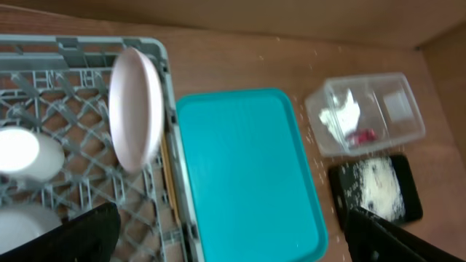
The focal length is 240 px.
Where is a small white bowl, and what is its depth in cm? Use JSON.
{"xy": [136, 111], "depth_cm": 33.5}
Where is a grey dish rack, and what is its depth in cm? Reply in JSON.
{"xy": [55, 68], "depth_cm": 41.5}
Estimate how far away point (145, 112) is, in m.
0.30
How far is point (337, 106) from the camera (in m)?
0.65
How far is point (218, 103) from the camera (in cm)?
54.8
